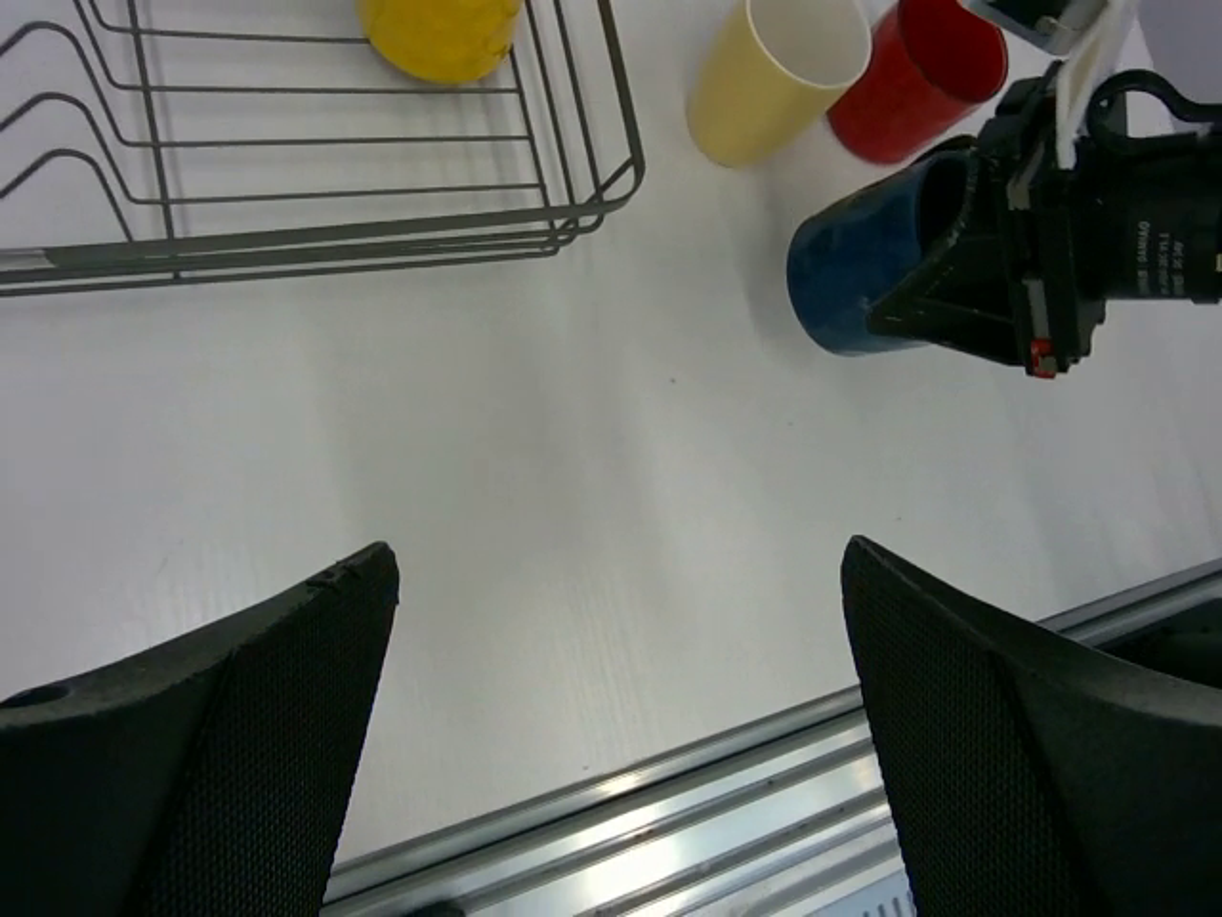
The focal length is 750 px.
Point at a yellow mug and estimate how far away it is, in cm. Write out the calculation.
Location: (440, 39)
Edges: (371, 42), (510, 42)
Size in pixels = 510 - 371 = 139 px
True size ≈ 7.3 cm
Depth = focal length * true size / size in pixels = 750 * 7.3 / 139 = 39.4 cm
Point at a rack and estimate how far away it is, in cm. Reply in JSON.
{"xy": [235, 142], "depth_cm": 38.5}
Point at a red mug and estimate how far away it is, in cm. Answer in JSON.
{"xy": [940, 62], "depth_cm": 51.5}
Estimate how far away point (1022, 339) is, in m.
0.291
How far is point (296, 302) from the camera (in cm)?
38.6
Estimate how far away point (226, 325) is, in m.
0.373
